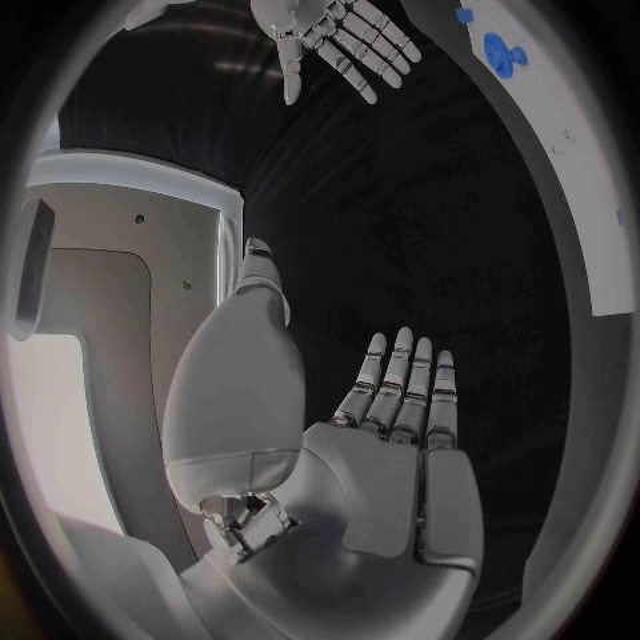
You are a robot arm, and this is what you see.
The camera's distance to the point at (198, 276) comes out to 131.9 centimetres.
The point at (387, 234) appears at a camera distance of 60.9 centimetres.
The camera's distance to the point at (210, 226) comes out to 139.1 centimetres.
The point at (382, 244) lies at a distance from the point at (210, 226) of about 154.9 centimetres.
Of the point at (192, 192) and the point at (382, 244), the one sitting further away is the point at (192, 192).
